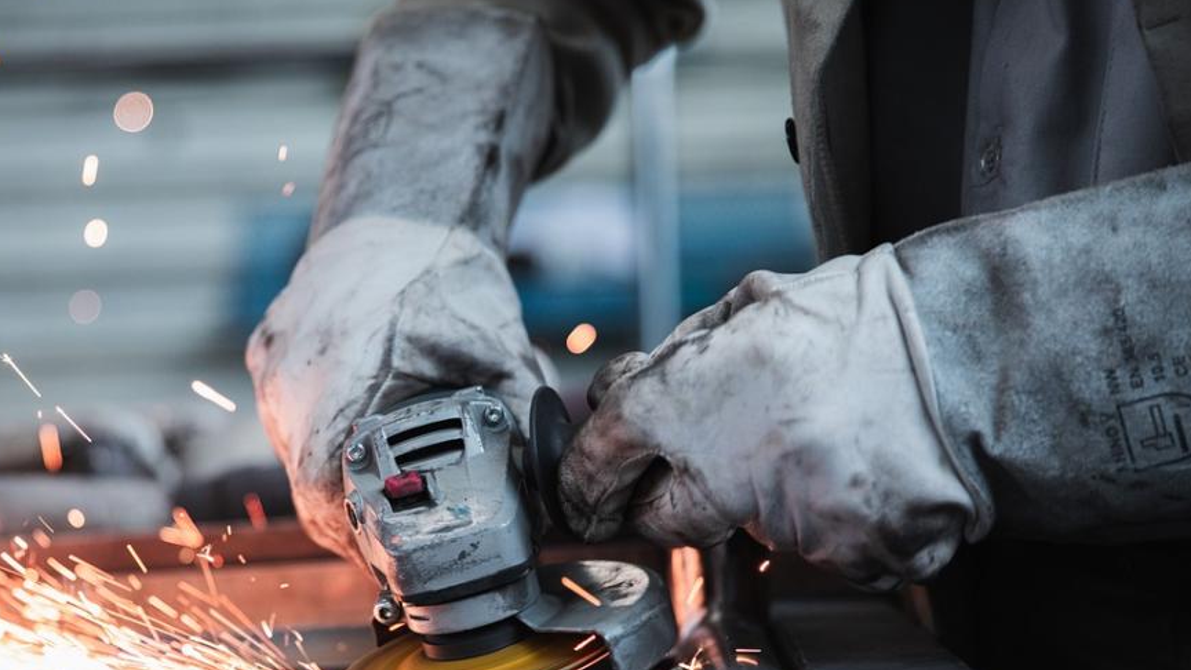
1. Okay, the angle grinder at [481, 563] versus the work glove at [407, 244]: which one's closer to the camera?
The angle grinder.
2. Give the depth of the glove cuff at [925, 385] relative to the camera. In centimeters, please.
Approx. 73.3 centimeters.
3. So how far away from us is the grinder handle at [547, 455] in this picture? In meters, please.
Approx. 0.824 meters.
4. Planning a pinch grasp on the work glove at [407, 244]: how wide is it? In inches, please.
Approx. 4.4 inches.
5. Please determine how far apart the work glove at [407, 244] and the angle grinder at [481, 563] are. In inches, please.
Approx. 9.2 inches.
